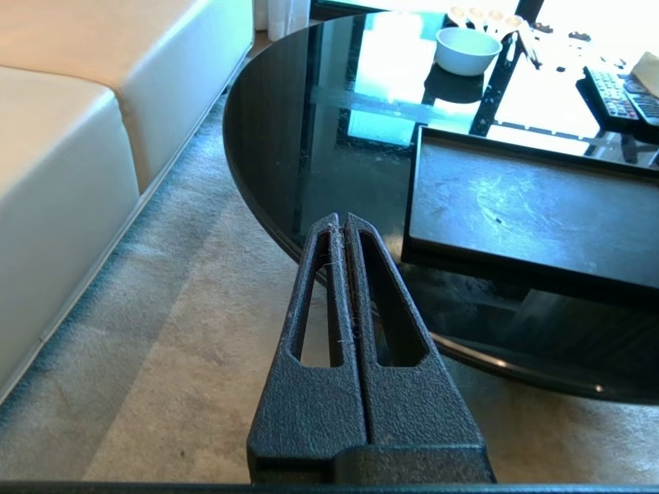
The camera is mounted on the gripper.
which is deeper pixel [541, 181] or pixel [214, 255]
pixel [214, 255]
Say whether pixel [344, 196] is located less than 300 millimeters from the camera that shot this.
No
how far is it pixel [541, 181] to pixel [541, 418]
(in millimeters) Roughly is fine.
484
